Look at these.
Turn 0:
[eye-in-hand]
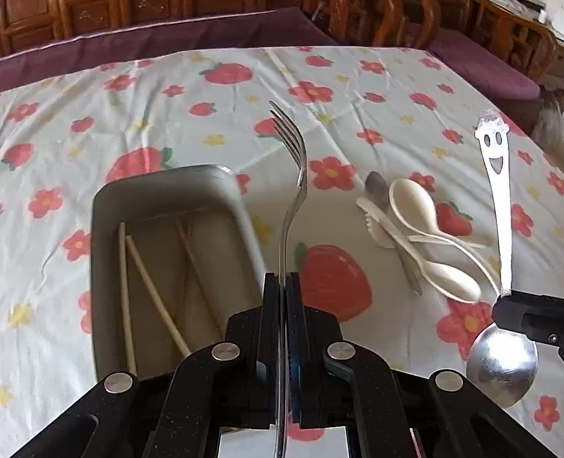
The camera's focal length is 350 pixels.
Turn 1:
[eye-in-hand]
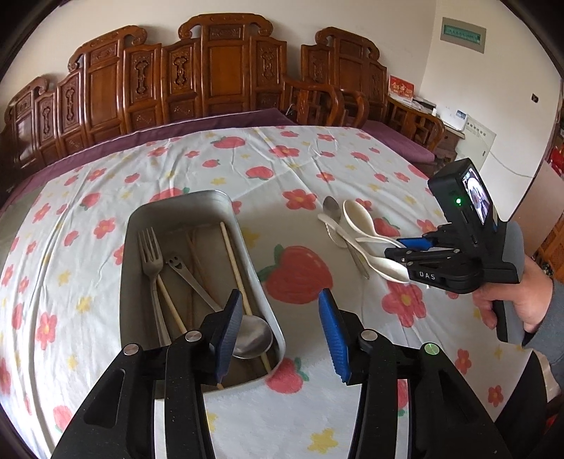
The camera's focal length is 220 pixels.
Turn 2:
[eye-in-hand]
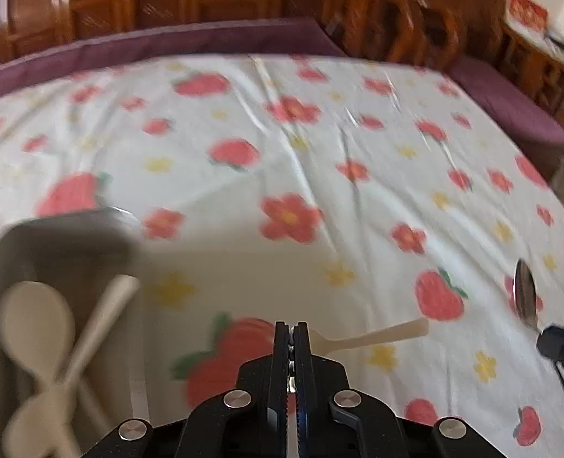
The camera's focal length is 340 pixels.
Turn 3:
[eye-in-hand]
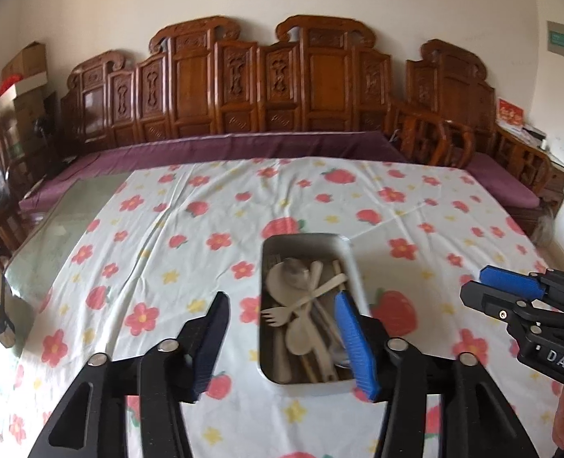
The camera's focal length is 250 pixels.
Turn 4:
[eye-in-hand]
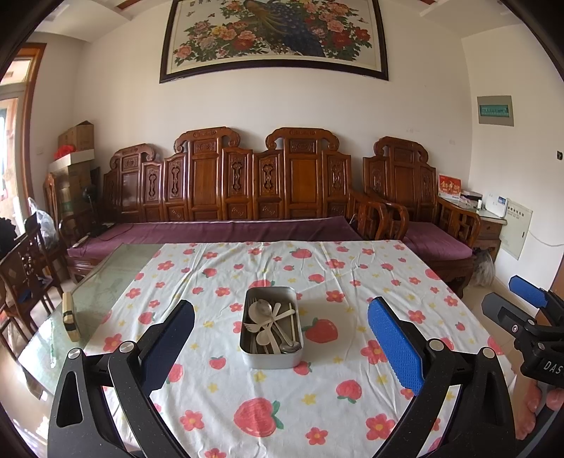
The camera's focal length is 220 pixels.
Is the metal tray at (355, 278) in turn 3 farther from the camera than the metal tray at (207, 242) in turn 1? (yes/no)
Yes

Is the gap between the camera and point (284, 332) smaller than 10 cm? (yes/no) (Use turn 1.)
No

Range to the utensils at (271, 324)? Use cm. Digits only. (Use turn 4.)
47.5

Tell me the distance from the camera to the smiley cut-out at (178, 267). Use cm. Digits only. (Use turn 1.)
22.8

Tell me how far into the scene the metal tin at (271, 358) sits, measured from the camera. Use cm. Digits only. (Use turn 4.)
35.6

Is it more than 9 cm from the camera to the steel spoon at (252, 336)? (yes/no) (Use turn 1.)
Yes

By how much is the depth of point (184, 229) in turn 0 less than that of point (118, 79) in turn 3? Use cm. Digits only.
76.3

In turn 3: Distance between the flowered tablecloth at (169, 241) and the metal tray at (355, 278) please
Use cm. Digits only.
32.3

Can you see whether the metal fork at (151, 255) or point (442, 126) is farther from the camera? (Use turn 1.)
point (442, 126)

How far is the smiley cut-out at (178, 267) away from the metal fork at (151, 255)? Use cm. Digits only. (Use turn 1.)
3.6

